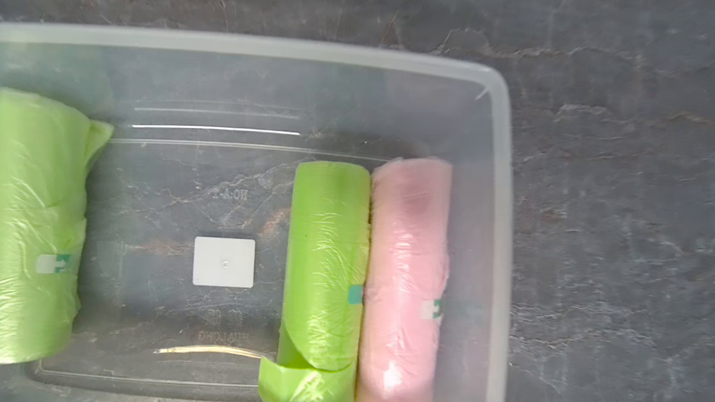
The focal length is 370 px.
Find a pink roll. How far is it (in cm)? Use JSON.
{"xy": [409, 185], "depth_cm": 20.9}
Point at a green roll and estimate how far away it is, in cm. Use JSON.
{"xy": [44, 141], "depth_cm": 20.9}
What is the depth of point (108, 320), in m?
0.251
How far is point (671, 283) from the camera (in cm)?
26.3
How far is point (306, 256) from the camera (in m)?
0.209
